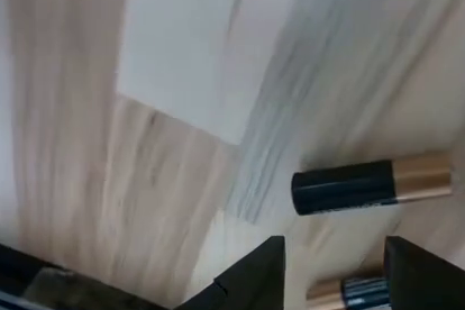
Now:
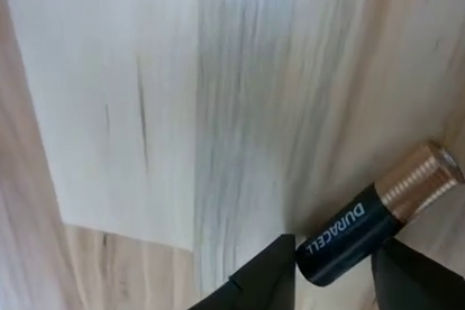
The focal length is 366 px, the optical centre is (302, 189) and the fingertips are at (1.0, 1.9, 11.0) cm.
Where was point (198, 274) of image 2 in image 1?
[235, 172]
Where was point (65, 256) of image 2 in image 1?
[105, 132]
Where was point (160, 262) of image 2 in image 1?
[202, 151]
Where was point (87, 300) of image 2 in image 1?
[110, 180]
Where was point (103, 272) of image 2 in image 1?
[139, 153]
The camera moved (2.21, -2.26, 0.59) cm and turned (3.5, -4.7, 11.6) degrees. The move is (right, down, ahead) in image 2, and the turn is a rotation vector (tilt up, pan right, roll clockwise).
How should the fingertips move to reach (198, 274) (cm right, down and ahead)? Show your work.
In image 1: (235, 172)
Lens distortion: small
Without the rotation = (235, 172) rotated by (-3.5, 4.7, -11.6) degrees = (266, 205)
Shift in y = 205 − 274 = -69 px
Pixels from centre = 205 − 189 = 16 px
Depth = (focal length × move down − pixels from centre × move ahead) / shift = (366 × (-2.26) − 16 × 0.59) / (-69) = (-827.16 − 9.44) / (-69) = -836.6 / (-69) = 12.1 cm
Right of the camera = (x − centre x) × depth / focal length = (198 − 302) × 12.1 / 366 = -3.4 cm
Down from the camera = (y − centre y) × depth / focal length = (274 − 189) × 12.1 / 366 = 2.8 cm
From the fingertips = (right, down, depth) − fingertips = (-3.4, 2.8, 12.1) − (1.0, 1.9, 11.0) = (-4.4, 0.9, 1.1) cm
Would the fingertips close on that exact spot? maybe
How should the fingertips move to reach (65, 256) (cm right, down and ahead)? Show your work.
In image 1: (105, 132)
Lens distortion: small
Without the rotation = (105, 132) rotated by (-3.5, 4.7, -11.6) degrees = (138, 192)
Shift in x = 138 − 65 = 73 px
Pixels from centre = 138 − 302 = -164 px
Depth = (focal length × move right − pixels from centre × move ahead) / shift = (366 × 2.21 − (-164) × 0.59) / 73 = (808.86 − (-96.76)) / 73 = 905.62 / 73 = 12.4 cm
Right of the camera = (x − centre x) × depth / focal length = (65 − 302) × 12.4 / 366 = -8.0 cm
Down from the camera = (y − centre y) × depth / focal length = (256 − 189) × 12.4 / 366 = 2.3 cm
From the fingertips = (right, down, depth) − fingertips = (-8.0, 2.3, 12.4) − (1.0, 1.9, 11.0) = (-9.0, 0.4, 1.4) cm
Would the fingertips close on that exact spot? no
